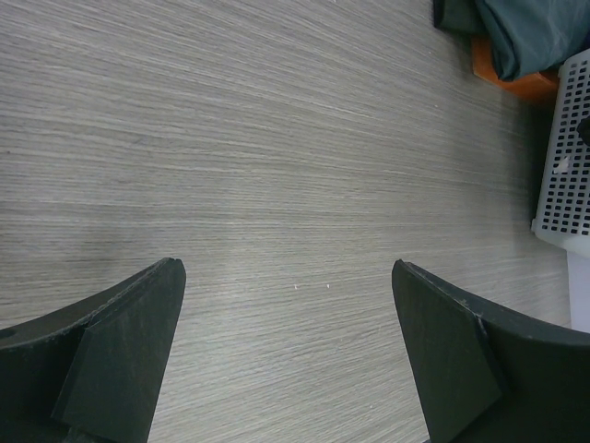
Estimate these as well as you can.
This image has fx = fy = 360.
Compute the norm of the vector from the surface at (533, 41) to the surface at (330, 386). In the real scene, the surface at (533, 41) and the surface at (330, 386) are separated by 17.8 inches, point to point.
If I'm looking through this camera, how far away is the surface at (330, 386)? The distance between the lens and the surface at (330, 386) is 12.0 inches.
Give me the direct distance from the surface at (286, 346) to the surface at (100, 354). From the surface at (286, 346) to the surface at (100, 354) it is 8.2 inches.
Tell me the distance from the viewpoint to the surface at (372, 104). From the lens, the surface at (372, 104) is about 14.2 inches away.
